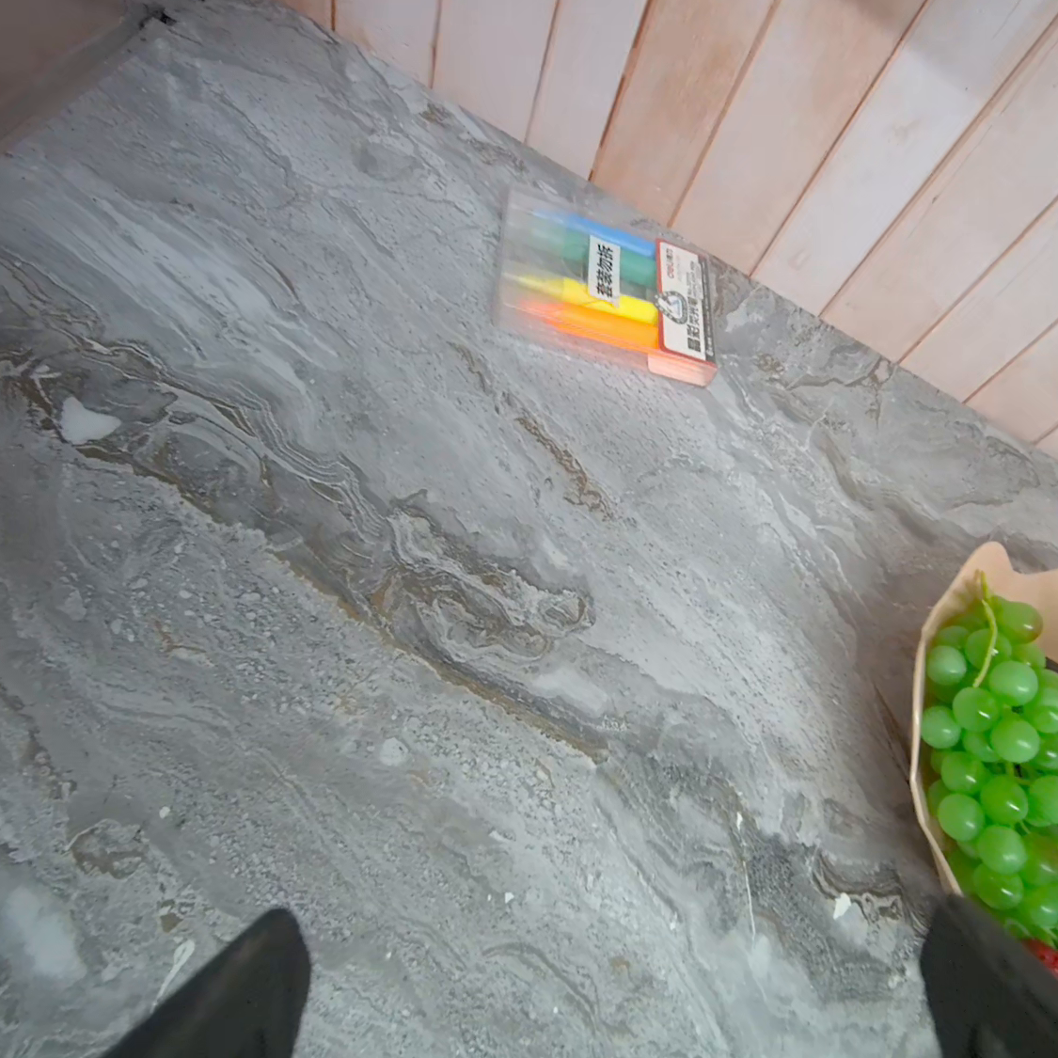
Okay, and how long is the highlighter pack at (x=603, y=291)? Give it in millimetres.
roughly 132 mm
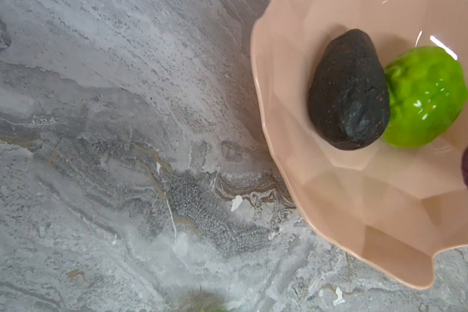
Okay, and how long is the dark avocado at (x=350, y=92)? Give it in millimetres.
roughly 80 mm
